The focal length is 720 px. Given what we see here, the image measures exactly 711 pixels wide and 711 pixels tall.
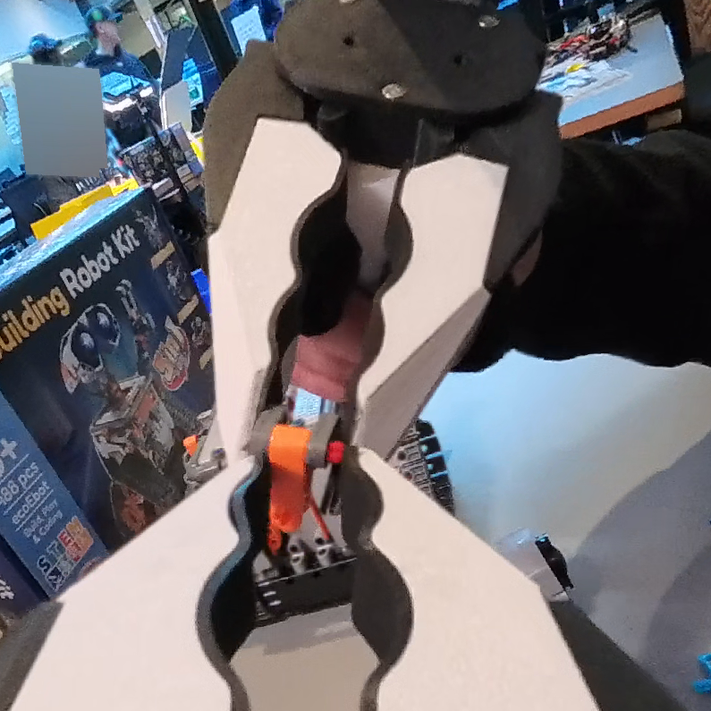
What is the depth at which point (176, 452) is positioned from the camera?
0.567 metres

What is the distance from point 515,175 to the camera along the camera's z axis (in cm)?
20.3

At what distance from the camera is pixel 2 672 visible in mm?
74

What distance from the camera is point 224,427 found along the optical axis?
0.526 ft

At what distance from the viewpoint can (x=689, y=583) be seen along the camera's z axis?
33.9 cm

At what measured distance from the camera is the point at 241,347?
16.5cm

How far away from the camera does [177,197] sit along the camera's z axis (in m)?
3.345

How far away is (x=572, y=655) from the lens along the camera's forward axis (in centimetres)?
8.1
